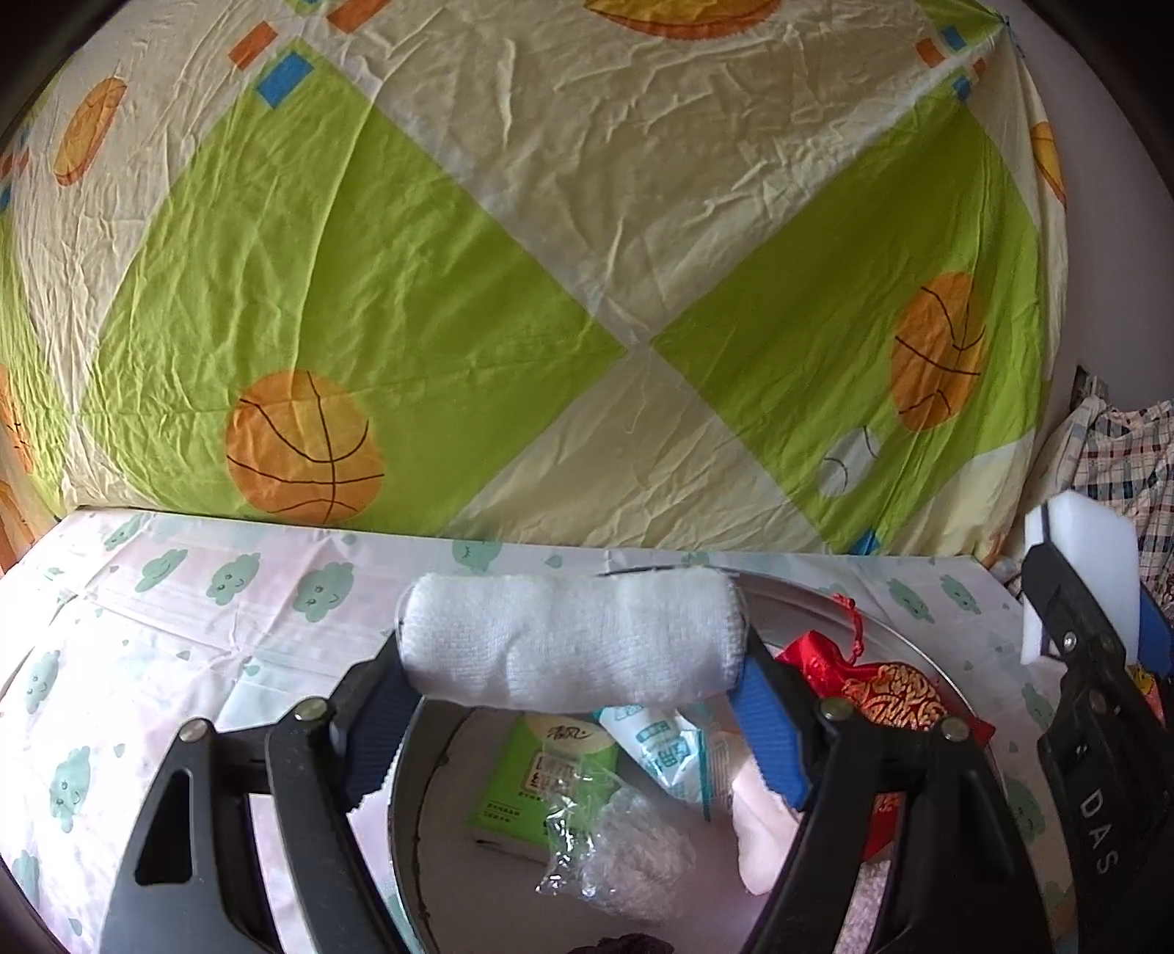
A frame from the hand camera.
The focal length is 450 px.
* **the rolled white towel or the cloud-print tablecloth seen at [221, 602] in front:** the rolled white towel
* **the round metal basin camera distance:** 0.185 m
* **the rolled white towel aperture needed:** 0.033 m
